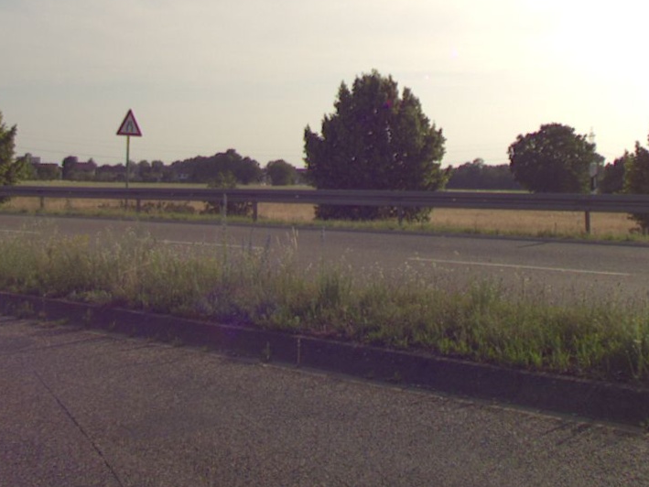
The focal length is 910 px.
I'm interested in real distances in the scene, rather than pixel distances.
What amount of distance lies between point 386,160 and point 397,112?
1.84m

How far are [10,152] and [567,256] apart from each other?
1102 inches

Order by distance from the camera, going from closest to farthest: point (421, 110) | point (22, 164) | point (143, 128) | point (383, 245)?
point (383, 245) < point (143, 128) < point (421, 110) < point (22, 164)

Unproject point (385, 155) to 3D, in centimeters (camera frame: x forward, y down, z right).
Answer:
(3049, -290, 207)

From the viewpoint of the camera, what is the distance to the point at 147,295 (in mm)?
8408

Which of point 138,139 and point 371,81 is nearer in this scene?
point 138,139

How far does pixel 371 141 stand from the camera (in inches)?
1215

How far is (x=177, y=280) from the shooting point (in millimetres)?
8801

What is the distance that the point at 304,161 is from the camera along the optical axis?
1243 inches

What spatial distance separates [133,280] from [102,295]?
1.69ft

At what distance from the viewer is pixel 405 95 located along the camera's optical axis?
103 ft

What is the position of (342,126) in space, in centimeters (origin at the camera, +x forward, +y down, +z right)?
(3048, -382, 60)

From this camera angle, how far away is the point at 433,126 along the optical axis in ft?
105

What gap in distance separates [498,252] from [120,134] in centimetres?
1372

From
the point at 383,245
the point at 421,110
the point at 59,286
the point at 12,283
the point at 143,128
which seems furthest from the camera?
the point at 421,110

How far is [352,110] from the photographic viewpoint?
3101 centimetres

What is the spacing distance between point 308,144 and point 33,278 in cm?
2142

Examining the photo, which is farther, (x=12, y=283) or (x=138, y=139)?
(x=138, y=139)

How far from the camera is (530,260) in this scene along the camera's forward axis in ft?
42.9

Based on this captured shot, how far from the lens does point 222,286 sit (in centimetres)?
844

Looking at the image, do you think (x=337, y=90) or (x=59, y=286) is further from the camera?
(x=337, y=90)

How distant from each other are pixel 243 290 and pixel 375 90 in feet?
78.0

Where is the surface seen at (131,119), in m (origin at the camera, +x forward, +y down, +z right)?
(24.88, -3.33, -5.33)
